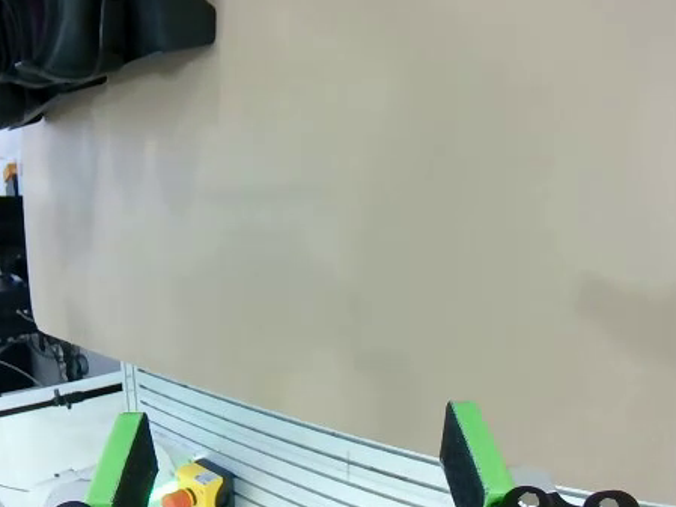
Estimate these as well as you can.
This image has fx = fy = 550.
Is the surface at column 362, row 411 at a shallower depth than the surface at column 592, row 107?
No
am i right that the surface at column 316, row 170 is further from camera than the surface at column 18, row 91
No
closest to cam between the surface at column 53, row 458 and the surface at column 166, row 193?
The surface at column 166, row 193
